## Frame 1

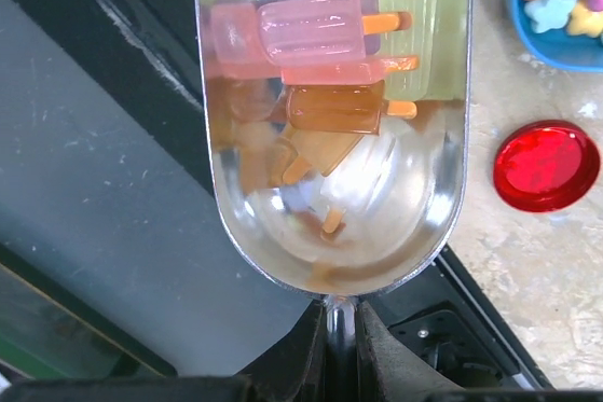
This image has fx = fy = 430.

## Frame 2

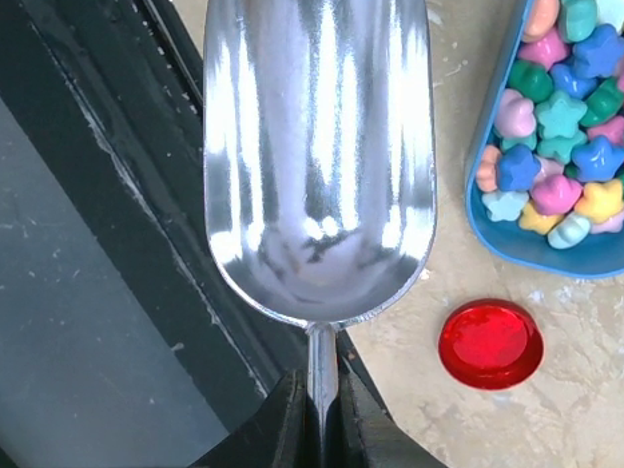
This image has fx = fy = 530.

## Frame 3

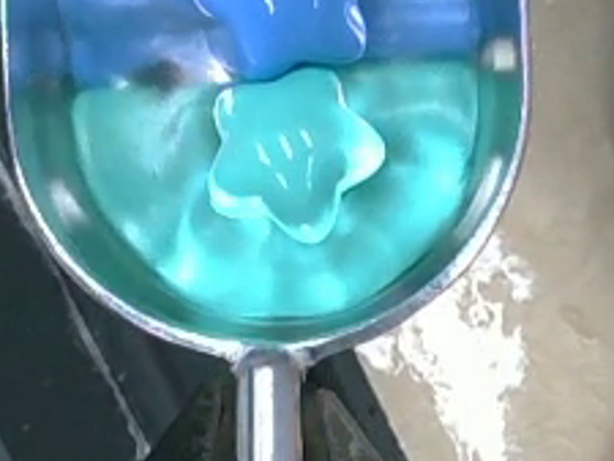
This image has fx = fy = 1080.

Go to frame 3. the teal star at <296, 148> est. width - 1.8 centimeters
